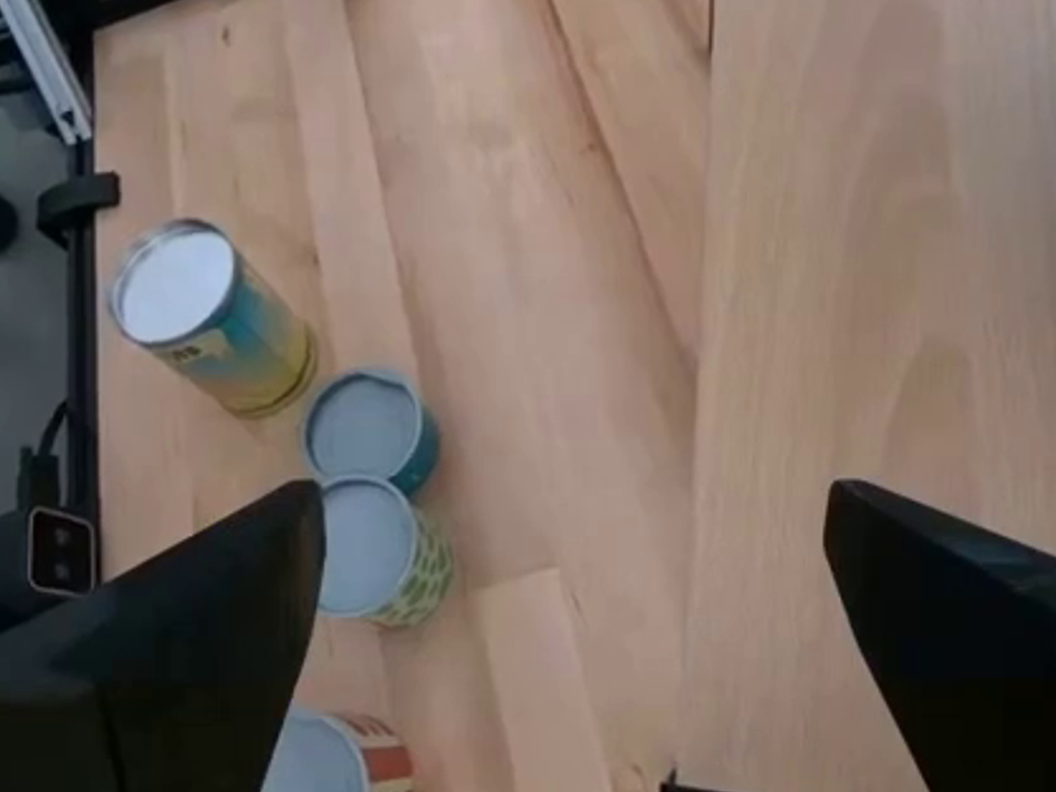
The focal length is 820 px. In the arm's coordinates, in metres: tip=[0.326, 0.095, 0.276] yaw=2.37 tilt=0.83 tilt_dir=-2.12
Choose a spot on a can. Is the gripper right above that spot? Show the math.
Can: at (198, 309)
Where the gripper would land: (685, 682)
Gap right in the image ≈ -0.204 m
Gap up in the image ≈ 0.158 m
Image right, in the arm's axes = (cos(yaw), sin(yaw)) = (cos(2.37), sin(2.37)) = (-0.717, 0.697)
Image up, in the arm's axes = (-sin(yaw), cos(yaw)) = (-0.697, -0.717)
Move = gap right × image right + gap up × image up = -0.204 × (-0.717, 0.697) + 0.158 × (-0.697, -0.717) = (0.036, -0.255) m
Target = tip + move = (0.326, 0.095) + (0.036, -0.255) = (0.362, -0.160) m
Length of the move = √(0.036² + (-0.255)²) = 0.258 m
Lined up (within 0.02 m)? 0.258 ≥ 0.02, so no
